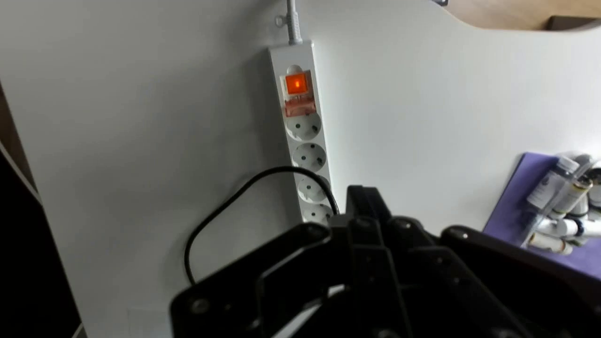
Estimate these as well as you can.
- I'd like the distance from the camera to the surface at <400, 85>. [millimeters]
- 420 millimeters
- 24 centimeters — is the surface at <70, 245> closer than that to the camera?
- no
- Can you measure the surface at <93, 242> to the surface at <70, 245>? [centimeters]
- 3.6 centimeters
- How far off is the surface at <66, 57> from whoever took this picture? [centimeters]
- 39.6 centimeters
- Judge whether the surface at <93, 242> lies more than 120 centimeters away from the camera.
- no
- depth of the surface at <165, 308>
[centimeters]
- 56.9 centimeters
